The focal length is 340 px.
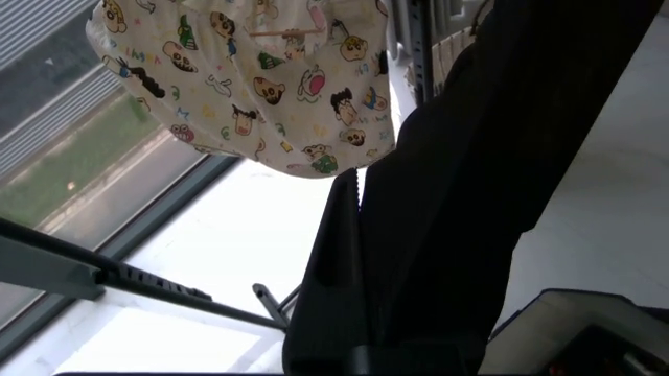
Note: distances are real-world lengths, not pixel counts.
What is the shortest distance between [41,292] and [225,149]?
1313 millimetres

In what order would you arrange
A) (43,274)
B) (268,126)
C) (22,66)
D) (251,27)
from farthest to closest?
1. (43,274)
2. (22,66)
3. (268,126)
4. (251,27)

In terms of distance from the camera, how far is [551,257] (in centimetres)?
103.1

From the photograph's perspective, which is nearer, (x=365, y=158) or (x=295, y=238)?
(x=365, y=158)

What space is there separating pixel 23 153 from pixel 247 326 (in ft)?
3.106

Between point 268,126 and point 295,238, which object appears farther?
point 295,238

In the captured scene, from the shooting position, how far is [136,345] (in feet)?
4.100

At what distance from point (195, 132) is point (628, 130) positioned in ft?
4.467

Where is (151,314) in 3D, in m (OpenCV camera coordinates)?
(-0.690, 0.479, 1.300)

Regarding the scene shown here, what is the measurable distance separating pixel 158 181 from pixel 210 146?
37.69 inches

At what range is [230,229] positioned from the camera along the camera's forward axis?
140.6 centimetres

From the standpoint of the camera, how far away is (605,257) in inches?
39.22

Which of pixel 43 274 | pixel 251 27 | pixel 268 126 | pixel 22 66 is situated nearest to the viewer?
pixel 251 27

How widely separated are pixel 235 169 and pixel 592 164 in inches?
53.99

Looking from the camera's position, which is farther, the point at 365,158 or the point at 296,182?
the point at 296,182

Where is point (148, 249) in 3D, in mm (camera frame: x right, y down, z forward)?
(-794, 258, 1481)

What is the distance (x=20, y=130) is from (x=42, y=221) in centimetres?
40.0

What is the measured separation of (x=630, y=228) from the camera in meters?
1.013

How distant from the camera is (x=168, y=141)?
4.617ft

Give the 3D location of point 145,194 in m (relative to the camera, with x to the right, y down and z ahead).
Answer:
(-0.817, 0.021, 1.499)

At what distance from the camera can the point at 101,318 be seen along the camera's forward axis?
135.2cm

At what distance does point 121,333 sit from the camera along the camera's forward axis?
1.290 m

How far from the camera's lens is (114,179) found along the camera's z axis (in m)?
1.370
